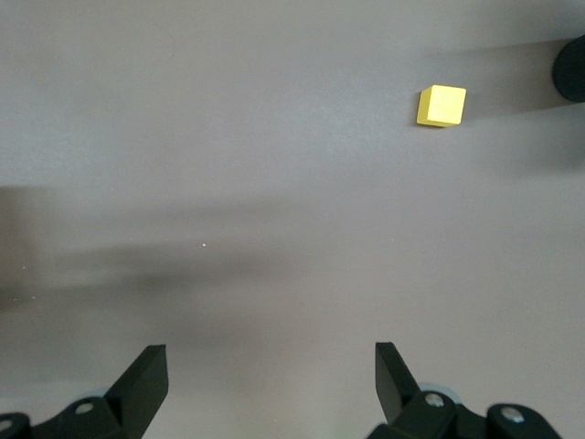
Operator: need distance the yellow block at 441,105 to point 173,207
Robot: Best guess: 0.441 m.
Operator: Quick one: depth of the yellow block at 441,105?
Robot: Close to 0.504 m.
Operator: Tell me the distance from the viewpoint to point 173,207.
Robot: Its depth is about 0.583 m.
Operator: Which is more close to camera, point 335,23 or point 423,348?
Robot: Point 335,23, it seems.
Operator: When you look at this photo, can you tell me which of the two, point 290,137 or point 194,424, is positioned farther away from the camera that took it?
Robot: Point 194,424 is further.
Operator: Find the depth of point 140,247.
Robot: Close to 0.596 m.
Operator: What is the depth value of point 156,59?
Robot: About 0.542 m.
